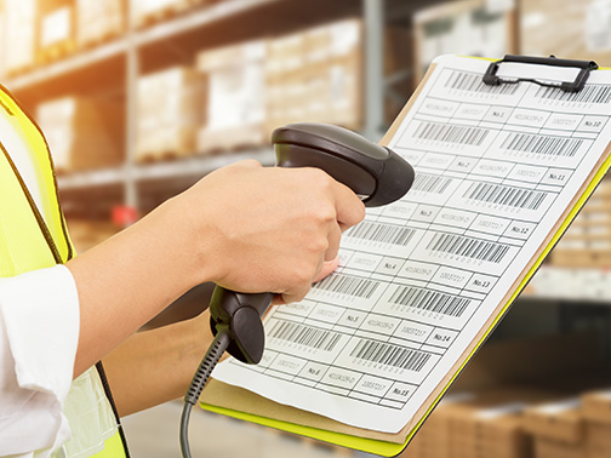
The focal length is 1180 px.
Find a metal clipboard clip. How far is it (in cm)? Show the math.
Position in the image: (542, 61)
Edges: (486, 72), (597, 69)
Size in the image = √((597 - 486)² + (72 - 69)²) = 111 px
Real size ≈ 8.0 cm
Depth = focal length · real size / size in the image = 1180 · 8.0 / 111 = 85.0 cm
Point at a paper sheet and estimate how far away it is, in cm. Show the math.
Position in the image: (439, 241)
Edges: (304, 408), (599, 70)
Size in the image = √((599 - 304)² + (408 - 70)²) = 449 px
Real size ≈ 31.8 cm
Depth = focal length · real size / size in the image = 1180 · 31.8 / 449 = 83.6 cm
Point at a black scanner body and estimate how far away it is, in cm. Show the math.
Position in the image: (341, 166)
Edges: (227, 350), (363, 137)
Size in the image = √((363 - 227)² + (350 - 137)²) = 253 px
Real size ≈ 17.3 cm
Depth = focal length · real size / size in the image = 1180 · 17.3 / 253 = 80.7 cm
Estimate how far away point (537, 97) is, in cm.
86.4
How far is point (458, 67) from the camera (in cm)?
92.0
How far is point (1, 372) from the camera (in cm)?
68.1
